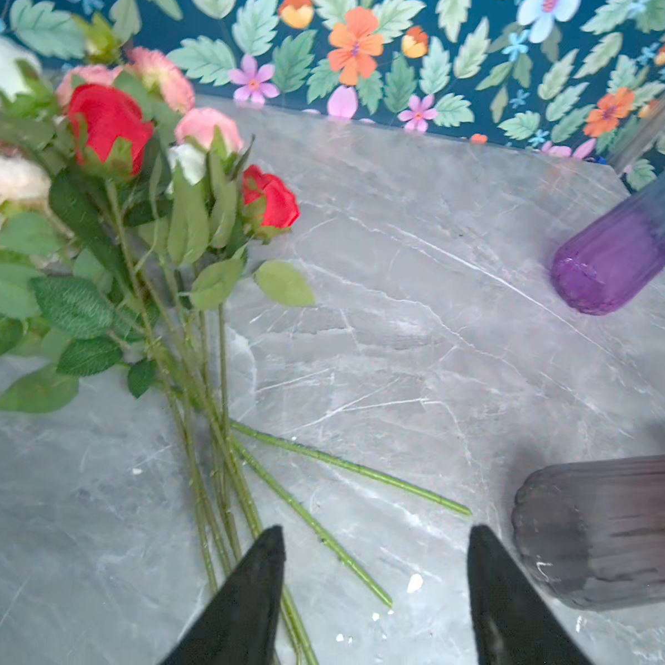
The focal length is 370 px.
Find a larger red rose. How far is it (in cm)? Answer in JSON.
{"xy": [112, 115], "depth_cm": 27.0}
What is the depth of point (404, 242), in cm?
45.4
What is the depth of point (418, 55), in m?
0.511
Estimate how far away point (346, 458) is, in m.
0.308
